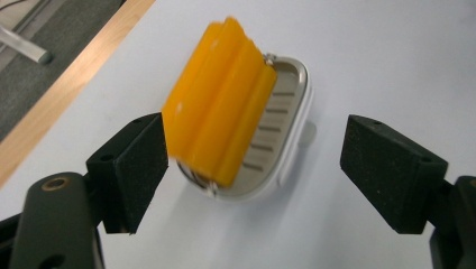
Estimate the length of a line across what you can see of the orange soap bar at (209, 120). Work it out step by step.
Actual span ≈ 11.2 cm
Endpoints: (187, 166), (250, 41)
Span in pixels = √((250 − 187)² + (166 − 41)²) = 140 px
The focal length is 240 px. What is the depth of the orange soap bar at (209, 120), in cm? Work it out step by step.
Depth = focal length × actual span ÷ span in pixels = 240 × 11.2 ÷ 140 = 19.2 cm
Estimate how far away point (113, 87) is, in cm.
27.4
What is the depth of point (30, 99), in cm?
119.5
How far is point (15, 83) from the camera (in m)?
1.24
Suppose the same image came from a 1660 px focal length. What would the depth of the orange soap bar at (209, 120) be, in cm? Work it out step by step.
Depth = focal length × actual span ÷ span in pixels = 1660 × 11.2 ÷ 140 = 132.8 cm
